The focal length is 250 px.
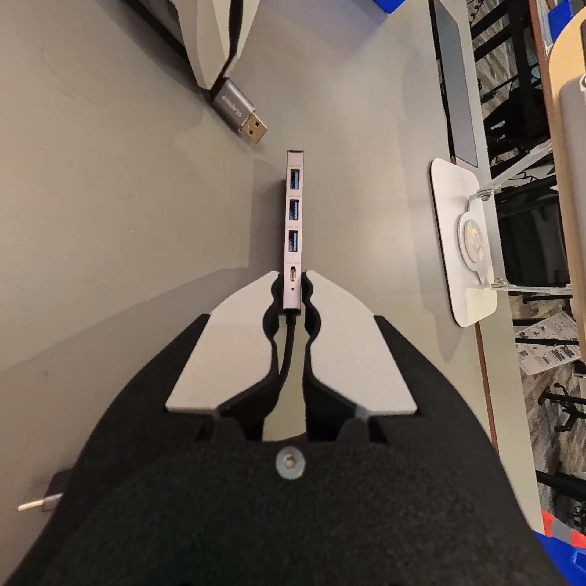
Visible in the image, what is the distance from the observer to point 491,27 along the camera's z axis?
111.08 inches

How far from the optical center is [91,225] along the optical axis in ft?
0.366

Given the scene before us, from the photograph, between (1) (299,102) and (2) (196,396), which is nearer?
(2) (196,396)

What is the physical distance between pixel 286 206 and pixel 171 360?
106mm

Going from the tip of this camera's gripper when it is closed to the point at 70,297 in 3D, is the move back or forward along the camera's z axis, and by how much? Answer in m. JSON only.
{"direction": "back", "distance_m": 0.038}

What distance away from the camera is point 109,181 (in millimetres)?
117

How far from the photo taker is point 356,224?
8.70 inches

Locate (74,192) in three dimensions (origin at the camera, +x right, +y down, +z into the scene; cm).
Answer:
(-9.7, -4.5, 10.9)

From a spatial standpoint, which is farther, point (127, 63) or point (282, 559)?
point (127, 63)

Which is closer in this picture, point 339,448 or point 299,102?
point 339,448

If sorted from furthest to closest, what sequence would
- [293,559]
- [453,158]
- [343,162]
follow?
[453,158] > [343,162] > [293,559]

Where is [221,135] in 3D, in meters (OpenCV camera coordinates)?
(-0.044, -0.098, 0.153)

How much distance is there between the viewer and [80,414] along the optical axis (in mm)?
104

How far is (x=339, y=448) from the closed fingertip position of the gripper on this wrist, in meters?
0.102

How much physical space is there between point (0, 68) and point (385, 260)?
26.0 centimetres

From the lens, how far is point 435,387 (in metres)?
0.069

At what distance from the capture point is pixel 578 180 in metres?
0.204

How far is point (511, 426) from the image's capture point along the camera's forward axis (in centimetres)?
40.2

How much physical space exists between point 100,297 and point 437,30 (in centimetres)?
56.9

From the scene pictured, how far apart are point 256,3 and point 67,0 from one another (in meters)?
0.089

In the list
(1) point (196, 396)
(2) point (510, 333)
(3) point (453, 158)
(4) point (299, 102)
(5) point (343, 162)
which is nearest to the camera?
(1) point (196, 396)

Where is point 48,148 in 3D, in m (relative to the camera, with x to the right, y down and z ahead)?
(-0.105, -0.062, 0.105)

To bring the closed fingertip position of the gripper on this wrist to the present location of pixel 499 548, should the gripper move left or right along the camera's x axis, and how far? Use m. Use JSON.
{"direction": "right", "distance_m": 0.034}

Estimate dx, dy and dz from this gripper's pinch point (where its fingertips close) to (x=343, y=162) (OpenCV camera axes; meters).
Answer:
(0.046, -0.106, 0.075)

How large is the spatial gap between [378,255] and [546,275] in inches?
61.00

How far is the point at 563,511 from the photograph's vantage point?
2.972m

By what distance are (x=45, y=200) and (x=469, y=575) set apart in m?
0.168
